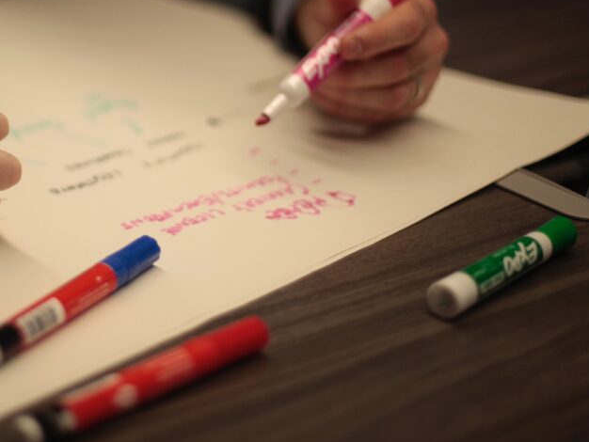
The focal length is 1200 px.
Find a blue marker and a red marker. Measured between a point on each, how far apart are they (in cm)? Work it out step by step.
Blue marker: pixel (63, 303), depth ≈ 51.6 cm
Red marker: pixel (139, 383), depth ≈ 47.4 cm
Offset across the image ≈ 4.2 cm
Depth offset = 51.6 - 47.4 = 4.2 cm
Total distance = sqrt(offset across the image^2 + depth offset^2) = sqrt(4.2^2 + 4.2^2) = 5.9 cm
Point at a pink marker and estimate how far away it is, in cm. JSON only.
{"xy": [331, 42], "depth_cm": 66.6}
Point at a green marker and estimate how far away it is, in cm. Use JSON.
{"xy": [500, 268], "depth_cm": 53.9}
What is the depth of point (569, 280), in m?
0.55
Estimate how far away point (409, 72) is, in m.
0.68
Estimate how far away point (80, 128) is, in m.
0.69
